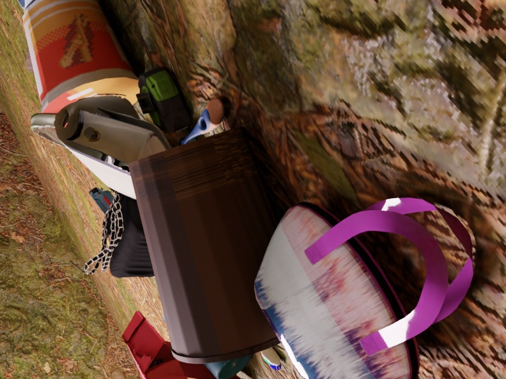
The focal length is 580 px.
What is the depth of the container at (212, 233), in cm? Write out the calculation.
Edges: (191, 142), (242, 356)
Physical size ≈ 18.9 cm
Size in pixels = √((242 - 191)² + (356 - 142)²) = 220 px
Depth = focal length · physical size / size in pixels = 580 · 18.9 / 220 = 49.8 cm
